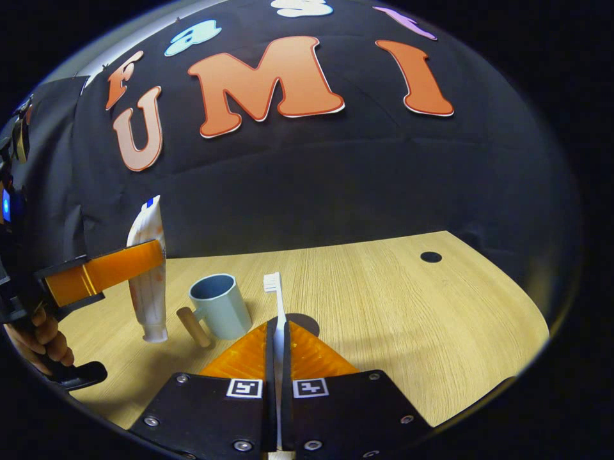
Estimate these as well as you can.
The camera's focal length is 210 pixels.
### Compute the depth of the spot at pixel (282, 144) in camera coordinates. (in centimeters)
Depth: 40.8 cm.

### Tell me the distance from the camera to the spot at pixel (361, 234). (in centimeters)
Roughly 50.2 cm.

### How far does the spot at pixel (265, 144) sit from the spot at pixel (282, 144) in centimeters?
I get 3.9 cm.

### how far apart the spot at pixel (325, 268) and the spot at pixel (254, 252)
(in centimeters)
Somewhere around 21.8 cm.

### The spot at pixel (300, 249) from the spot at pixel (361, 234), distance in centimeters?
Around 16.1 cm.

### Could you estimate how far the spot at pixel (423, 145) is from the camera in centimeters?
Its depth is about 37.6 cm.

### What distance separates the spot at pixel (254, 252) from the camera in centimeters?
That's 54.6 cm.

